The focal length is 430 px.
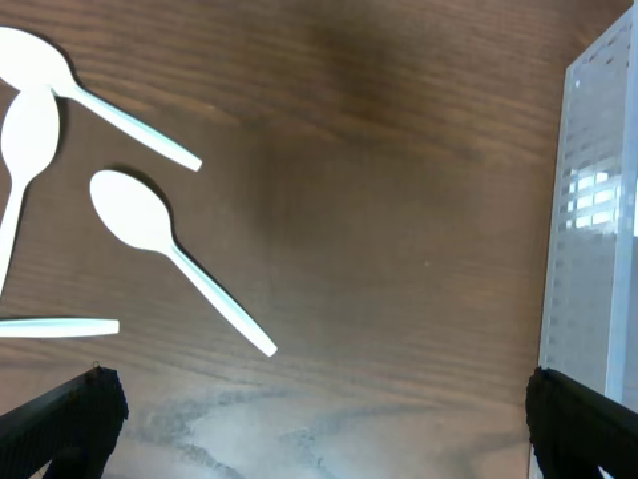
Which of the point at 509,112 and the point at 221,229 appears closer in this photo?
the point at 221,229

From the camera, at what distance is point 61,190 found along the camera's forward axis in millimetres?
298

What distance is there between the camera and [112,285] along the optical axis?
0.966ft

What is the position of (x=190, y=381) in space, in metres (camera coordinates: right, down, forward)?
(-0.087, 0.096, 0.292)

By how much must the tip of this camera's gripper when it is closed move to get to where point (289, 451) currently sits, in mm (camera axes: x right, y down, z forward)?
(-20, 111, 198)

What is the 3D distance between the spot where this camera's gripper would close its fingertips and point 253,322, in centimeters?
21.1

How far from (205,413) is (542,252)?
10.61 inches

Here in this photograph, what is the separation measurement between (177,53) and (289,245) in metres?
0.163

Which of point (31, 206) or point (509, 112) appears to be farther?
point (509, 112)

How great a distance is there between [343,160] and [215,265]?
4.66 inches

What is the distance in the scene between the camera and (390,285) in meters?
0.310

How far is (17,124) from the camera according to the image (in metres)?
0.293

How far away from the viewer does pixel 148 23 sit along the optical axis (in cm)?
31.6

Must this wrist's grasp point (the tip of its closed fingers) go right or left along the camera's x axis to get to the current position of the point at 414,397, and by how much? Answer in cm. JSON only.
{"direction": "right", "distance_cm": 6.8}

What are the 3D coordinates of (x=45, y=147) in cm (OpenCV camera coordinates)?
(-18.8, -6.4, 29.5)

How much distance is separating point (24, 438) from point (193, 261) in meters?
0.239

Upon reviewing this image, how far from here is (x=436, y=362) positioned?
0.307 metres

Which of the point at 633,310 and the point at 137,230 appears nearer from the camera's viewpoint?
the point at 137,230

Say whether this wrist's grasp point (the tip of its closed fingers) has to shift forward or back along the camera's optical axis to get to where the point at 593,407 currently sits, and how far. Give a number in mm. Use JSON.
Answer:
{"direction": "back", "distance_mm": 23}

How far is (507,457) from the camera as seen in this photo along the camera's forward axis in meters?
0.304

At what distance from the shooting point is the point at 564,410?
8.0 centimetres

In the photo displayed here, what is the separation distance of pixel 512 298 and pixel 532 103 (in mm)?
152

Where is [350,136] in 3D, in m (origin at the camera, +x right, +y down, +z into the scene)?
(0.023, -0.076, 0.319)

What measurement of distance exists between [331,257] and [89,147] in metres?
0.188

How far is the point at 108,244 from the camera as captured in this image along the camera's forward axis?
0.974ft
